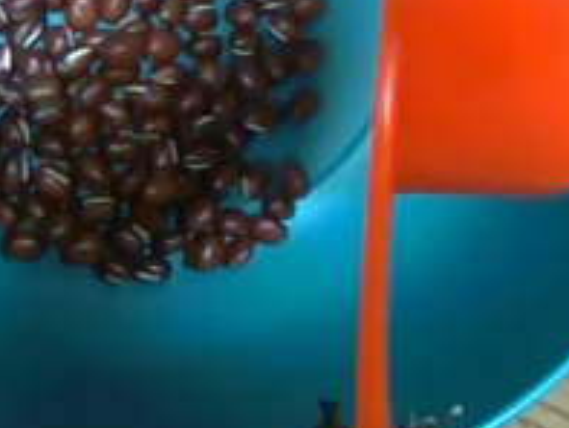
**Question:** Report the depth value at the point at (105, 146). (in cm) Leave out the unit.
**Answer:** 17.9

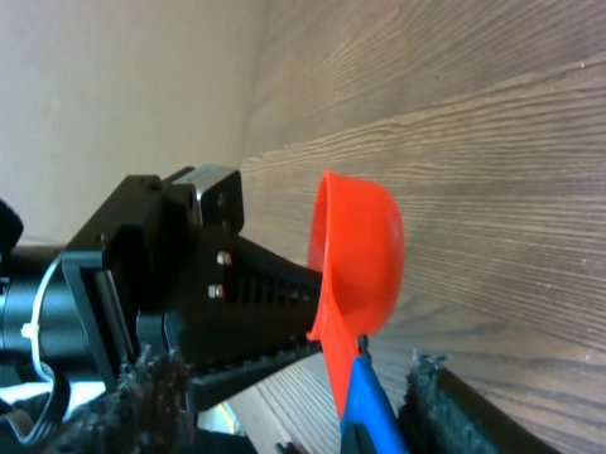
**Question:** Report the depth value at the point at (222, 150). (in cm) Leave out the unit.
**Answer:** 80.7

